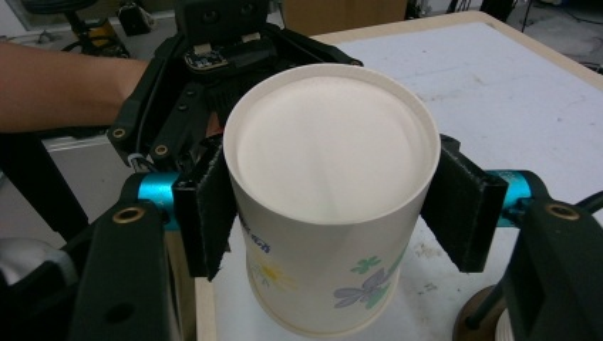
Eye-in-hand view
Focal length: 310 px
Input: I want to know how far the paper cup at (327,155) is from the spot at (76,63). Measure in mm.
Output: 273mm
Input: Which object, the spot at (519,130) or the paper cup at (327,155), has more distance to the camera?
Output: the spot at (519,130)
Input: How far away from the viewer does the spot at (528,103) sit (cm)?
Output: 38.9cm
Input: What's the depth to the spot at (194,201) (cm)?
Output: 7.3cm
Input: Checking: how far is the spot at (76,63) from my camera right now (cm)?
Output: 25.5cm
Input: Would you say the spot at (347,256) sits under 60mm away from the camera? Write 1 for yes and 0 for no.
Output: 0
